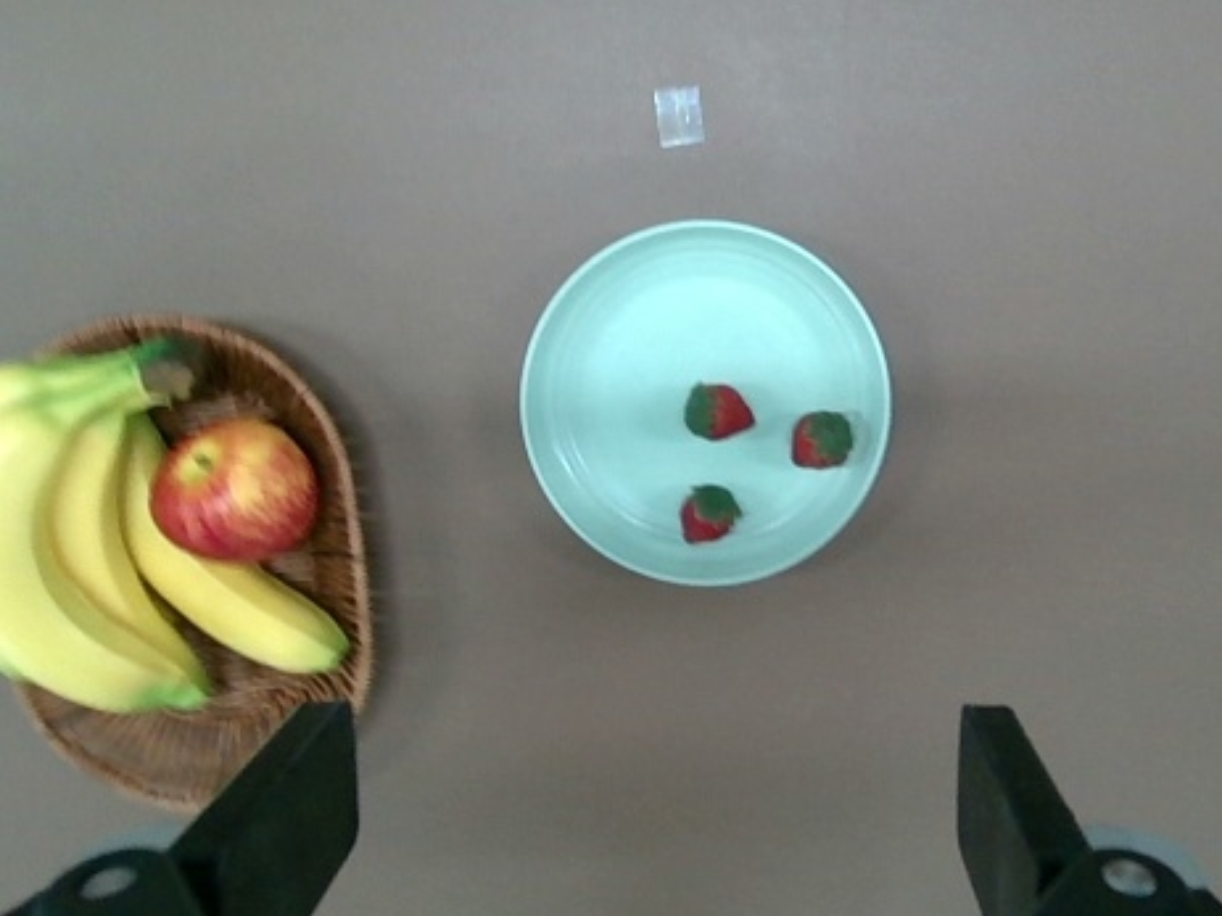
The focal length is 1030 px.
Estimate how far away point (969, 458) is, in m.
0.575
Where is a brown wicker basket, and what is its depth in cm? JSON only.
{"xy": [331, 460], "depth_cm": 54.8}
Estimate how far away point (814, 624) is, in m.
0.587
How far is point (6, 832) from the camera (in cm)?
60.6
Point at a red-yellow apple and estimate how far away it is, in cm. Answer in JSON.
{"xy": [238, 487], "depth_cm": 51.0}
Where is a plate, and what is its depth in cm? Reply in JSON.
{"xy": [640, 312], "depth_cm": 56.0}
